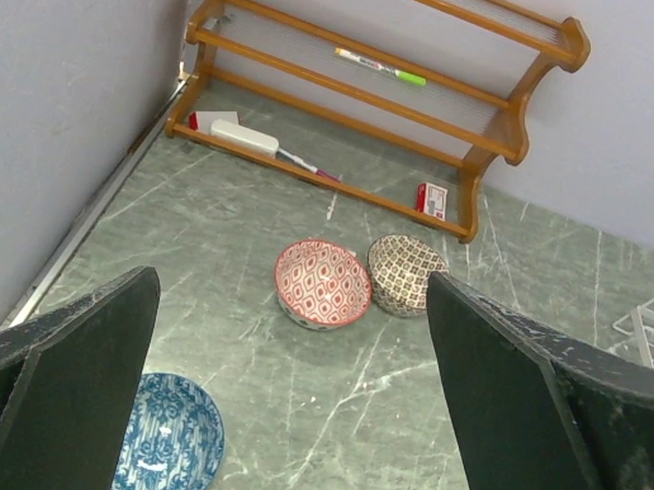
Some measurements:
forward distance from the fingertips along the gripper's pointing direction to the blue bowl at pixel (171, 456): 0.044 m
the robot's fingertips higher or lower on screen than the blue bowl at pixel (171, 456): Higher
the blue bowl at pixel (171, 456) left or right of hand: Left
